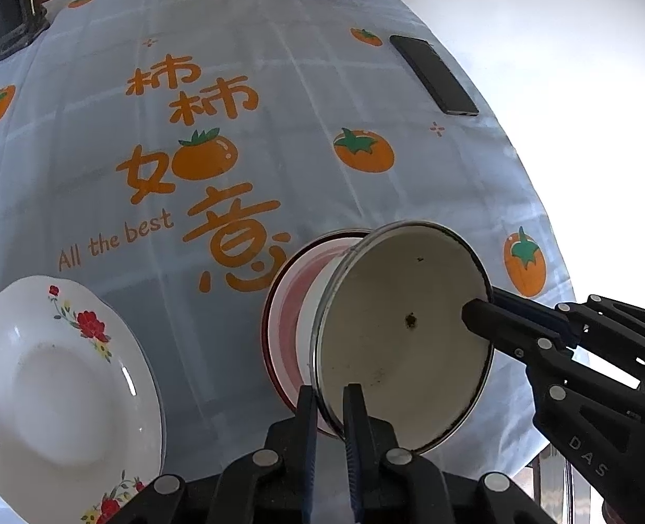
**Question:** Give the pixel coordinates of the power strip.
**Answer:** No power strip visible.

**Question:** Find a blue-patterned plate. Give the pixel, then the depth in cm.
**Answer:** Not in this picture.

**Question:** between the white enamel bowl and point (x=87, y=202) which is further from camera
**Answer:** Point (x=87, y=202).

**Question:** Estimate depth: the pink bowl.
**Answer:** 16.6 centimeters.

